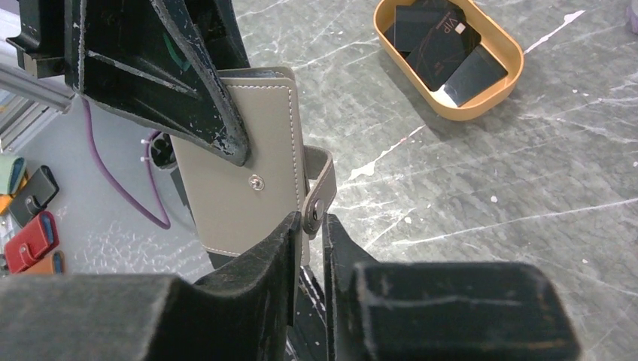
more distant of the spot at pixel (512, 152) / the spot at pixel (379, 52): the spot at pixel (379, 52)
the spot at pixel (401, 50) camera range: 15.4 inches
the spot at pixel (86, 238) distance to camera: 22.1 inches
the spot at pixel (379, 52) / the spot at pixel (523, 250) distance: 11.8 inches
